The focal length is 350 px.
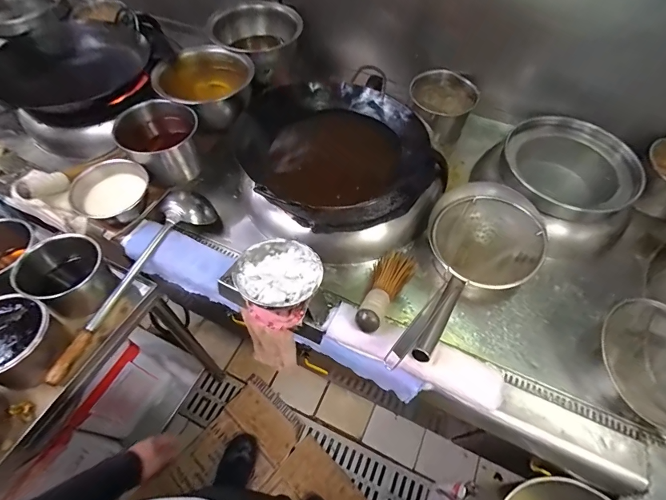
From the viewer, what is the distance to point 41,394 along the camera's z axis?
663 mm

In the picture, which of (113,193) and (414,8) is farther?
(414,8)

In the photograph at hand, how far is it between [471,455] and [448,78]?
129.5cm

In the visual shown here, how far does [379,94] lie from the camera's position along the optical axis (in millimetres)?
931

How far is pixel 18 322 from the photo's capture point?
680mm

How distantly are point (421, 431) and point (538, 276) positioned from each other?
0.77 m

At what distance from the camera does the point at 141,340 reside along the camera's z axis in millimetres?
1244

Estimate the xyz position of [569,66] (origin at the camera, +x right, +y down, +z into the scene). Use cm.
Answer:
(82.1, -63.8, 121.8)

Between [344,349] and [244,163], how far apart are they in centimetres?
48.6

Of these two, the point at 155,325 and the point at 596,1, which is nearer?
the point at 596,1

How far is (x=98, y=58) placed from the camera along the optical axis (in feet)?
3.93

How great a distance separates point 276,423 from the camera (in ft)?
4.36

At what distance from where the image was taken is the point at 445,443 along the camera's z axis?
128.2cm

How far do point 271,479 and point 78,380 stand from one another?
821 millimetres

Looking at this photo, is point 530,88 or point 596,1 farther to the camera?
point 530,88

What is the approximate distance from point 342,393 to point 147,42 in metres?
1.43

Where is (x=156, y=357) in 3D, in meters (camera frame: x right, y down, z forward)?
(-0.632, 0.385, 1.258)

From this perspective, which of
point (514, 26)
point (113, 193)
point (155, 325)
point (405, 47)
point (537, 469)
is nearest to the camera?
point (537, 469)

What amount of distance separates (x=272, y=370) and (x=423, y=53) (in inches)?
57.94

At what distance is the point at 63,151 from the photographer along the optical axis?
1141mm

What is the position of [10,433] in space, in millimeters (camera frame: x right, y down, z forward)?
(-581, 331, 631)

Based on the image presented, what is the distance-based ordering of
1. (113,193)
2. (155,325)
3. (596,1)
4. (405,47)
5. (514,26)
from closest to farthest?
(113,193) < (596,1) < (514,26) < (405,47) < (155,325)

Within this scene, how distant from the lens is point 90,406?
35.58 inches
